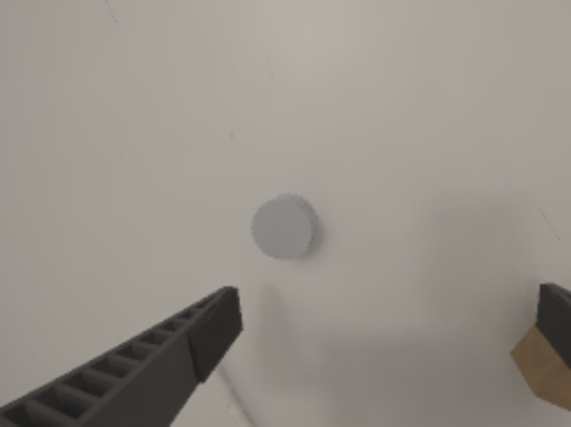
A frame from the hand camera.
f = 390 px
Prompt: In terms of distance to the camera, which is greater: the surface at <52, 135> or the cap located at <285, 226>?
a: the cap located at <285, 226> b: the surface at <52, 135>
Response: b

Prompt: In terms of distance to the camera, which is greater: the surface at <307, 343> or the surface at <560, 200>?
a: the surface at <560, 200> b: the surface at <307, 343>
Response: b

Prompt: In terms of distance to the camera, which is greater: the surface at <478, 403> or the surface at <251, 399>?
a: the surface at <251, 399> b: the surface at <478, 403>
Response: a

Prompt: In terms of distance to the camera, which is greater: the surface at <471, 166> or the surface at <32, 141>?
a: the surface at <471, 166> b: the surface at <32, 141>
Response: b

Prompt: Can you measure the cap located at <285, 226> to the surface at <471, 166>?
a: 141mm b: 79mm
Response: b

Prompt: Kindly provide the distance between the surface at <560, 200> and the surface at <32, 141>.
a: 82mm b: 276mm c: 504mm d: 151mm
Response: b

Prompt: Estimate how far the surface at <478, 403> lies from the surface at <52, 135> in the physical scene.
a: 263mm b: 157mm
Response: a

